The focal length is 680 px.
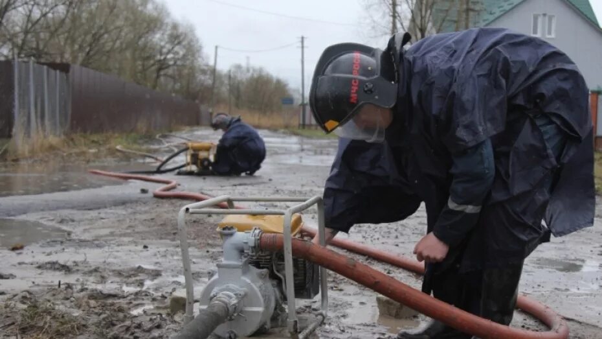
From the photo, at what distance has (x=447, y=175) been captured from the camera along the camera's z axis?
3.11m

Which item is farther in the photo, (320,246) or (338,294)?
(338,294)

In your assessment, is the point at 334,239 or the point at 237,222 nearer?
the point at 237,222

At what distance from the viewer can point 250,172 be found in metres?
13.1

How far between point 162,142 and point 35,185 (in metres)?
15.6

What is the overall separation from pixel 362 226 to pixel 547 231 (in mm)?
3931

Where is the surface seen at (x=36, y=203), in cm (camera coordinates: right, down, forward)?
(-318, 40, 821)

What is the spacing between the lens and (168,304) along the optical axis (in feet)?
12.8

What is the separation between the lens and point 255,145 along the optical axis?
1288cm

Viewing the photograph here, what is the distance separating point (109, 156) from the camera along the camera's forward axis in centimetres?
1738

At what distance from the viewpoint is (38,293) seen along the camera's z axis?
13.0 feet

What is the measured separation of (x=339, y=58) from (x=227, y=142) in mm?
9768

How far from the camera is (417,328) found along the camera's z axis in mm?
3781

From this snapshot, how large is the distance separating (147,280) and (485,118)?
261 cm

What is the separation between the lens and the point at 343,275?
2.91 metres

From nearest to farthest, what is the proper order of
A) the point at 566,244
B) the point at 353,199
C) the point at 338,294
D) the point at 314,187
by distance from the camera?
1. the point at 353,199
2. the point at 338,294
3. the point at 566,244
4. the point at 314,187

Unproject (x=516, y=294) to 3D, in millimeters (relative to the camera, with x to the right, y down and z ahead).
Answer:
(1007, 585, 3195)

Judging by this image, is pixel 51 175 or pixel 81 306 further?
pixel 51 175

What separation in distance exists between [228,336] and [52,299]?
1351 millimetres

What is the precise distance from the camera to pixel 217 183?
11.4 metres

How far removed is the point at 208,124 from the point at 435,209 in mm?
61589

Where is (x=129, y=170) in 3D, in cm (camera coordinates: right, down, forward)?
(-347, 1, 1384)

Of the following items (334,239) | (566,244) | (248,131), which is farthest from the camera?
(248,131)
